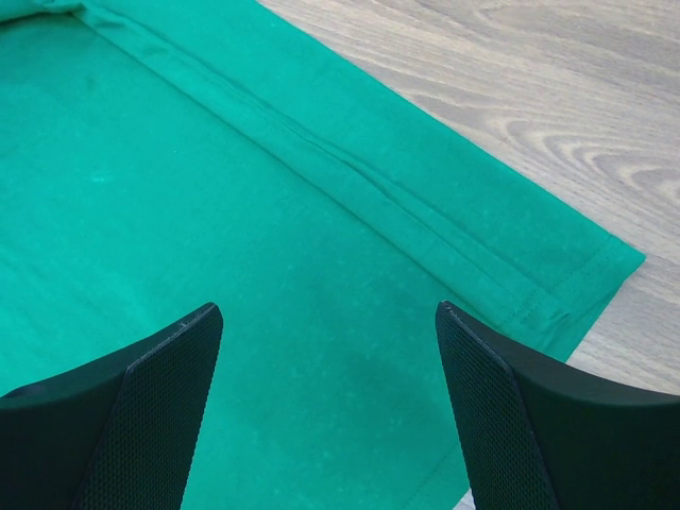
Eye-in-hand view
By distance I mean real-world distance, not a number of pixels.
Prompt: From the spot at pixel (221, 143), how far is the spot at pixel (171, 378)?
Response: 20.0 cm

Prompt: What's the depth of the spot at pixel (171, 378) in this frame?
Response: 10.6 cm

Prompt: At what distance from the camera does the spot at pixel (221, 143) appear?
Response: 27.3 cm

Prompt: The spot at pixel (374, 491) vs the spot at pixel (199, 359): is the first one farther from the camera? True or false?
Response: true

